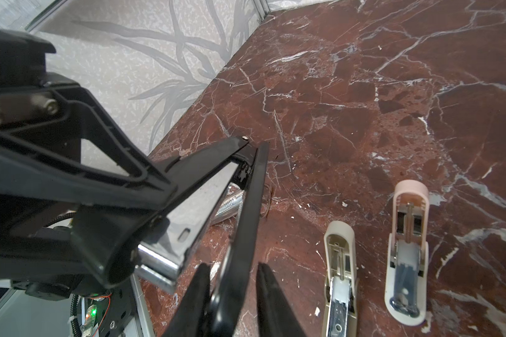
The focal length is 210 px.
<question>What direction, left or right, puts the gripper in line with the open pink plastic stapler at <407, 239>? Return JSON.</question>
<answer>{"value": "right"}</answer>
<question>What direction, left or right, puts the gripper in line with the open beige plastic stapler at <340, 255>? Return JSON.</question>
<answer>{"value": "right"}</answer>
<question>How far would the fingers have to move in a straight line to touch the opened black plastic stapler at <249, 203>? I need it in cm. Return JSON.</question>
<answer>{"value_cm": 3.0}</answer>
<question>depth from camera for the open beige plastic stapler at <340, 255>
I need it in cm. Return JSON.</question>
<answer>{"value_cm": 18.8}</answer>
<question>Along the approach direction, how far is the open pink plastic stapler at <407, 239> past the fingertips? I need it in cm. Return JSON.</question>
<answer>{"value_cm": 7.1}</answer>
